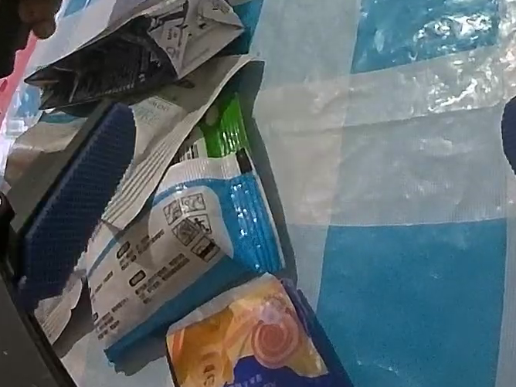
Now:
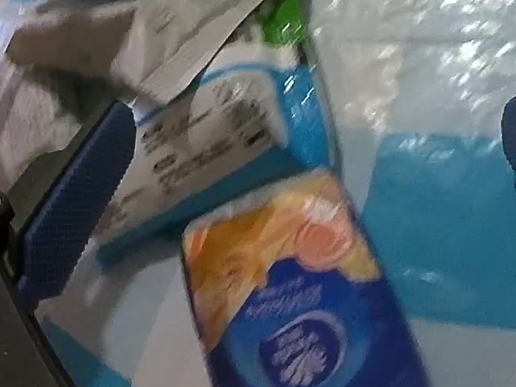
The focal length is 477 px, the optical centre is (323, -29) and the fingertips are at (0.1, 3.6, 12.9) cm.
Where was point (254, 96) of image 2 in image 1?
[199, 212]
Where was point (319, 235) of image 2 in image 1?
[270, 335]
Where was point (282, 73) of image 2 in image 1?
[227, 183]
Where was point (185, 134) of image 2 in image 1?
[148, 252]
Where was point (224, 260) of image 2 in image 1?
[200, 358]
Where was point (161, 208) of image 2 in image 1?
[143, 315]
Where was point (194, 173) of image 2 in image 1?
[162, 285]
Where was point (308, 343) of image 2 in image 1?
out of view
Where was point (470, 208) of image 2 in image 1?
[415, 294]
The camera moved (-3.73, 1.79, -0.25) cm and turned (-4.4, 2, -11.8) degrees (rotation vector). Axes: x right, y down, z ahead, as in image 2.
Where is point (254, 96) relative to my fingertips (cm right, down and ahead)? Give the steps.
Same point in image 1: (199, 212)
Lens distortion: too large to triangulate
Depth by eye: about 13.8 cm
Right of the camera = (x - centre x) * depth / focal length = (254 - 323) * 13.8 / 477 = -2.0 cm
Down from the camera = (y - centre y) * depth / focal length = (96 - (-29)) * 13.8 / 477 = 3.6 cm
From the fingertips = (right, down, depth) - fingertips = (-2.0, 3.6, 13.8) - (0.1, 3.6, 12.9) = (-2.1, 0.0, 0.9) cm
Between the fingers? maybe
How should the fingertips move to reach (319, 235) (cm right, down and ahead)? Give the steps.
Same point in image 1: (270, 335)
Lens distortion: too large to triangulate
Depth by eye: about 11.4 cm
Right of the camera: about -0.1 cm
Down from the camera: about 7.1 cm
From the fingertips = (right, down, depth) - fingertips = (-0.1, 7.1, 11.4) - (0.1, 3.6, 12.9) = (-0.2, 3.5, -1.5) cm
Between the fingers? no
